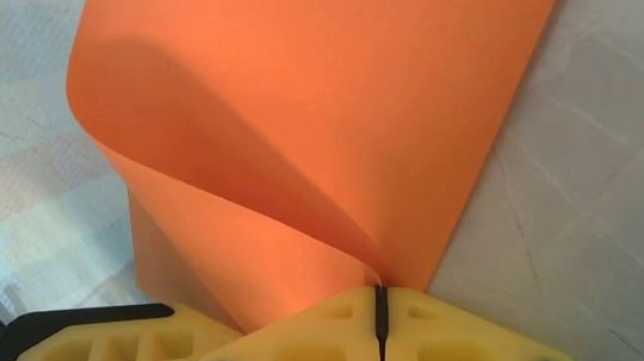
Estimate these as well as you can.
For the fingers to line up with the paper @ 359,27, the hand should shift 0.004 metres to the left.
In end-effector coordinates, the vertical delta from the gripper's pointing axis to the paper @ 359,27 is 0.056 metres up.
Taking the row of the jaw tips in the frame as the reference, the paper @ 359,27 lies above it.
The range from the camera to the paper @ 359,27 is 0.071 metres.
